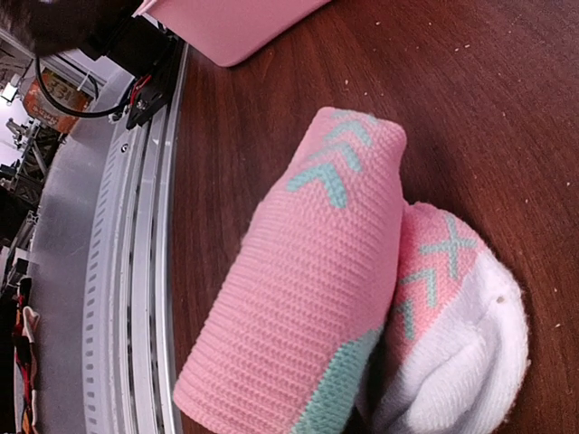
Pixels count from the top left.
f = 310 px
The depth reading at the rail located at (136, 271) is 178 mm.
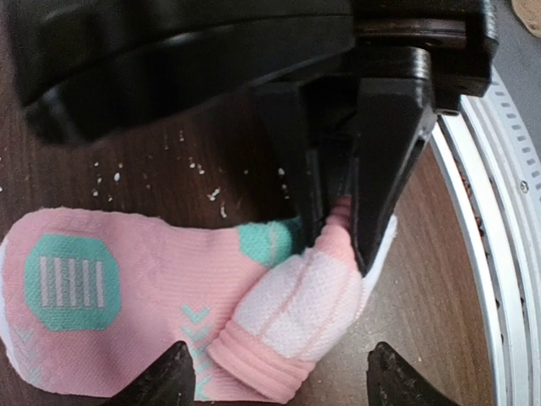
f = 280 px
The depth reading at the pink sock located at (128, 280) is 120 mm.
